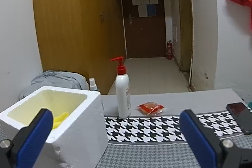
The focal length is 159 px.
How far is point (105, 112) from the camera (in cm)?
54.2
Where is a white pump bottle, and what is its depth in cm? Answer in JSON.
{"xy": [123, 93], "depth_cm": 47.3}
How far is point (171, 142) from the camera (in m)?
0.36
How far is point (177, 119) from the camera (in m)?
0.46
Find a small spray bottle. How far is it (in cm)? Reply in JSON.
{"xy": [93, 85], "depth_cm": 52.6}
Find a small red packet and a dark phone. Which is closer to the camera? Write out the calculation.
Small red packet: pixel (151, 108), depth: about 49.6 cm
Dark phone: pixel (243, 118), depth: about 35.4 cm
Comparison: 35.4 < 49.6
Closer to the camera: dark phone
